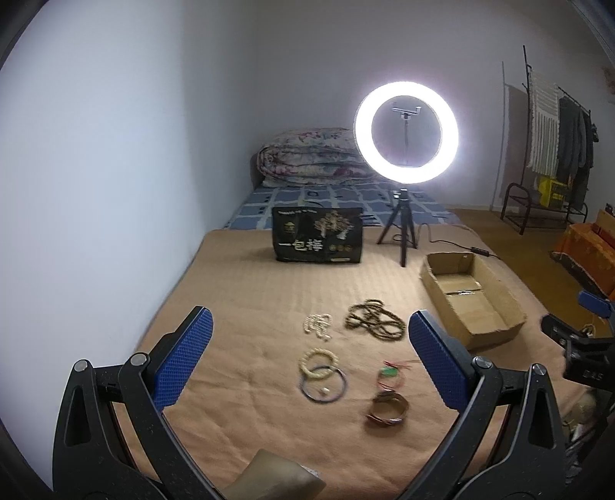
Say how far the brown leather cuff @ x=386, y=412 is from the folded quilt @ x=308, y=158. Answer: approx 124.0 centimeters
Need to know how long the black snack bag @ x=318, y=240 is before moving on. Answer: It's about 23.3 centimeters long.
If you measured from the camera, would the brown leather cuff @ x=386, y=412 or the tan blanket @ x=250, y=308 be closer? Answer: The brown leather cuff is closer.
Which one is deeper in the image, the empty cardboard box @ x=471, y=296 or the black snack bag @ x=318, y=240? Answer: The black snack bag, I'd say.
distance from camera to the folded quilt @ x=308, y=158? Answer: About 127.0 centimeters from the camera.
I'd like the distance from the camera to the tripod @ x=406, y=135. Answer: Around 49.4 centimeters.
